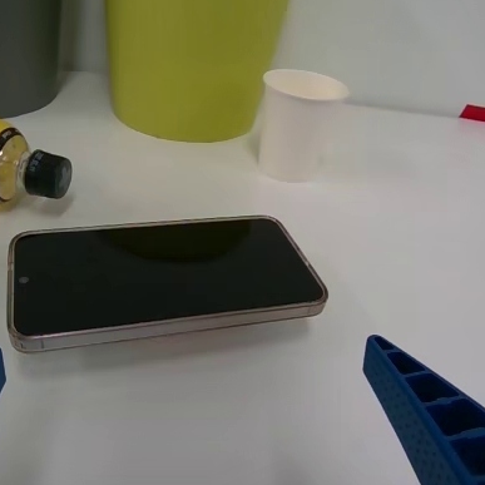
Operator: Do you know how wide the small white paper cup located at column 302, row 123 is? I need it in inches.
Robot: 2.4 inches
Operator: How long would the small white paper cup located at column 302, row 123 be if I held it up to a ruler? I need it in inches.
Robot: 3.9 inches
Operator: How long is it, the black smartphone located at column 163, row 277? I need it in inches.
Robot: 6.4 inches
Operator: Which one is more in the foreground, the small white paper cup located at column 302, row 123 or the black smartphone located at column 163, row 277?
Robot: the black smartphone
